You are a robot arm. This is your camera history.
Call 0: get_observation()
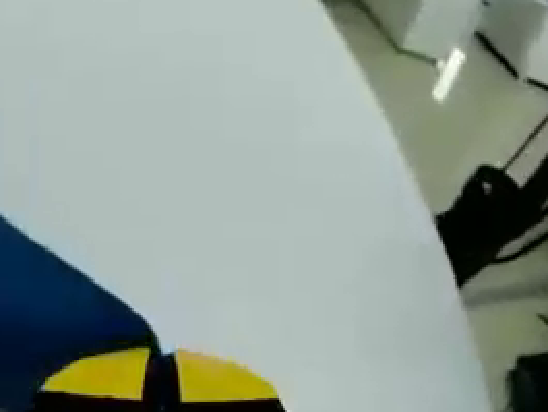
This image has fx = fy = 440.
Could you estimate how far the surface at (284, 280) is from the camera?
Approximately 9.9 in.
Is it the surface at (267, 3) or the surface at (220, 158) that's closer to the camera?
The surface at (220, 158).
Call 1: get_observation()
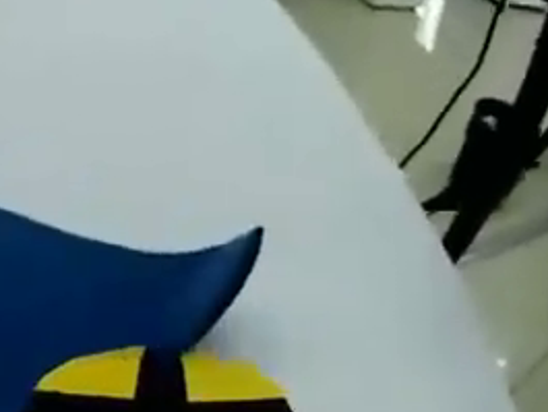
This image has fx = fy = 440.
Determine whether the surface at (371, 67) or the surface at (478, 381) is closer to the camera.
The surface at (478, 381).
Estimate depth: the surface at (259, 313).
Approximately 7.2 in.
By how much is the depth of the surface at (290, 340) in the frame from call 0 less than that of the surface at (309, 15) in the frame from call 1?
81.7 in.
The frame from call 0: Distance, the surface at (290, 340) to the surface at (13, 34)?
Approximately 13.5 in.
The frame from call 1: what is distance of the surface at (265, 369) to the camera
Approximately 6.5 in.
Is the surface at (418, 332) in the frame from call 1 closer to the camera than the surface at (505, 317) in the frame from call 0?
Yes.
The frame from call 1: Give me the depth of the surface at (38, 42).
Approximately 12.6 in.
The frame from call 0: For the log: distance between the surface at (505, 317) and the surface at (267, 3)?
Approximately 57.3 in.
